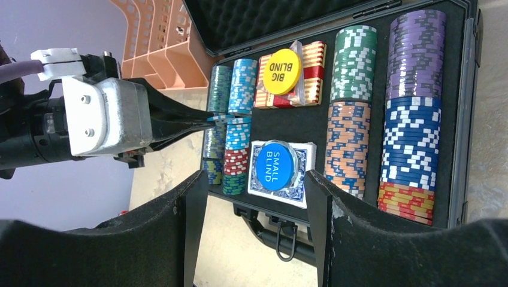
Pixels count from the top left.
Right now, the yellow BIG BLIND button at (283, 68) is 16 cm from the gripper tips.
